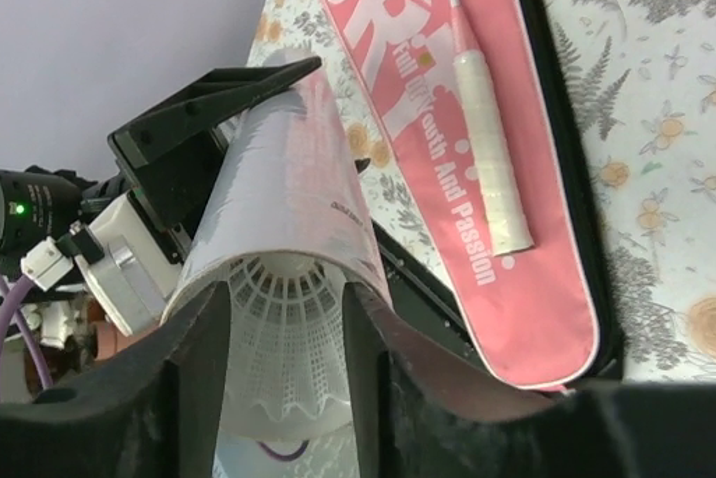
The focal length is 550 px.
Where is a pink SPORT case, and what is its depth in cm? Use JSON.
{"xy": [536, 306], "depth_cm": 40.5}
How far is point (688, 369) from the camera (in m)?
0.342
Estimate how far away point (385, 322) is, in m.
0.109
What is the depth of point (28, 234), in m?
0.316
